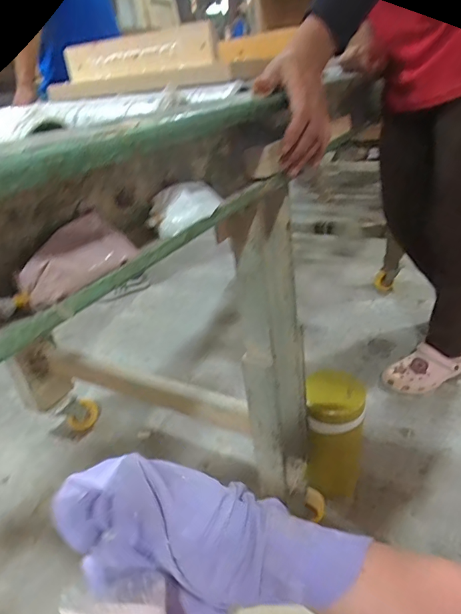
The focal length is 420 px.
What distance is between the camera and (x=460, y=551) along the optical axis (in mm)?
726

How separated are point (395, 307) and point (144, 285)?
3.046 feet

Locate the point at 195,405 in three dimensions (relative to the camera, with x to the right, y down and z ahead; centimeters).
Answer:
(-6.4, 18.0, 77.4)

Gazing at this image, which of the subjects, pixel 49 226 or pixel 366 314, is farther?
pixel 366 314

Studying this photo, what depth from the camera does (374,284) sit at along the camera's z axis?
1521 millimetres

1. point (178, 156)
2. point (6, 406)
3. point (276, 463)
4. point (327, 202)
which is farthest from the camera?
point (327, 202)

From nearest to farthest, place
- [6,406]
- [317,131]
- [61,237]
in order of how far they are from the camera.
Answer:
[61,237], [317,131], [6,406]

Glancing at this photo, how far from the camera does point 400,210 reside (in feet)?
3.530

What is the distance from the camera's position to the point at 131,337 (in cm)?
146.4

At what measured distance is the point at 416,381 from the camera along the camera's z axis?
3.441 feet

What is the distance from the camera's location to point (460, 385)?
1047mm

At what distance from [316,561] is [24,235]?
0.301 m

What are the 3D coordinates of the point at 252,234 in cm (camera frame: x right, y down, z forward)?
(2.5, -8.4, 48.9)

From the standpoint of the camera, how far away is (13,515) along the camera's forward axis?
877 mm

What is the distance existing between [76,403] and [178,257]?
82.4cm

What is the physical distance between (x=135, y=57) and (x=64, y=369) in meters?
0.648

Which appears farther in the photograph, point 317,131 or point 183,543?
point 317,131

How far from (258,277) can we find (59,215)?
28.5cm

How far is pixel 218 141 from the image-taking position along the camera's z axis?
1.471ft

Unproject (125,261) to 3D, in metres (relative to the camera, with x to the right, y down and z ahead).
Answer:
(-0.074, -0.032, 0.297)

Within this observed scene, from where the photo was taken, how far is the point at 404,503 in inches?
31.76

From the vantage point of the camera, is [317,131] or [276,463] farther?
[276,463]

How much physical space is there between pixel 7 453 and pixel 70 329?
0.533m
